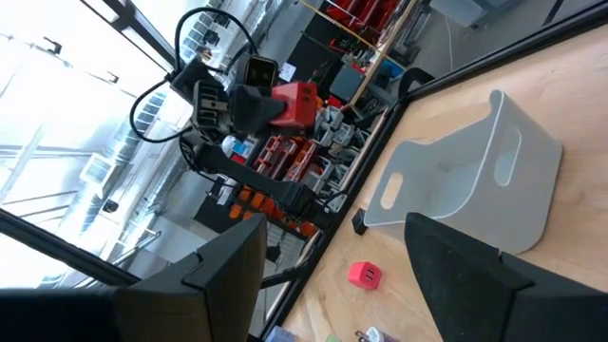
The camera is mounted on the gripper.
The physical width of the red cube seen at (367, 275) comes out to 1.8 inches.
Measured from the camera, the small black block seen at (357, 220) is 24.7 inches away.
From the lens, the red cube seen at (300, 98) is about 13.8 inches away.
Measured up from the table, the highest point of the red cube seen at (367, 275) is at 1.3 inches.
